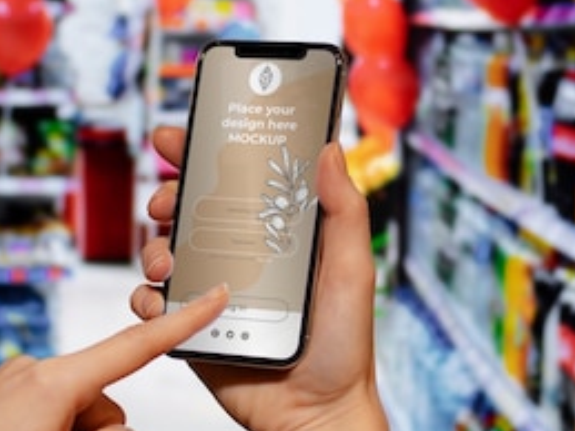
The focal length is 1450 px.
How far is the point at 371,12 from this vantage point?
6082mm

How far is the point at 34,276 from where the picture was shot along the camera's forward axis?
21.8ft

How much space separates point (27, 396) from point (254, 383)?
203 mm

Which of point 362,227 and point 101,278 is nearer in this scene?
point 362,227

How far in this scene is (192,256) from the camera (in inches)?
44.4

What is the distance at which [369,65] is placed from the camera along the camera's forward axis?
19.6 feet

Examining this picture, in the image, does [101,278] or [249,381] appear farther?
[101,278]

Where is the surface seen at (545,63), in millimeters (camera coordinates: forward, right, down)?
(3776, 675, -399)

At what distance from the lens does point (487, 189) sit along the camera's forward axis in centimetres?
407

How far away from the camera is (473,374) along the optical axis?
434 centimetres

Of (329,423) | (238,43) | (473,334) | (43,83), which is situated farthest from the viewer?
(43,83)

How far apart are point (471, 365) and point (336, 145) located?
3210 millimetres

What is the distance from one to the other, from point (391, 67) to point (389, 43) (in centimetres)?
23

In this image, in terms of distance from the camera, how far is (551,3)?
3.69 m

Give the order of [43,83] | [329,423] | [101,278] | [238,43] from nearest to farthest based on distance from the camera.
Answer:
[329,423] < [238,43] < [43,83] < [101,278]

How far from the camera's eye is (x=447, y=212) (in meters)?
5.28

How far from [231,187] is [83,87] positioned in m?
11.9

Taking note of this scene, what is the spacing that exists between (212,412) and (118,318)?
6.51ft

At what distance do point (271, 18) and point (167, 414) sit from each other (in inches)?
283

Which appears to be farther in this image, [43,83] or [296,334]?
[43,83]

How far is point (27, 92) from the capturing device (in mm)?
7360

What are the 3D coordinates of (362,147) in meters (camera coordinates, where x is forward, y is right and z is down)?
(7.69, 0.40, -0.36)

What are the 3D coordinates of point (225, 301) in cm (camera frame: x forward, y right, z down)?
(105, -4, 6)
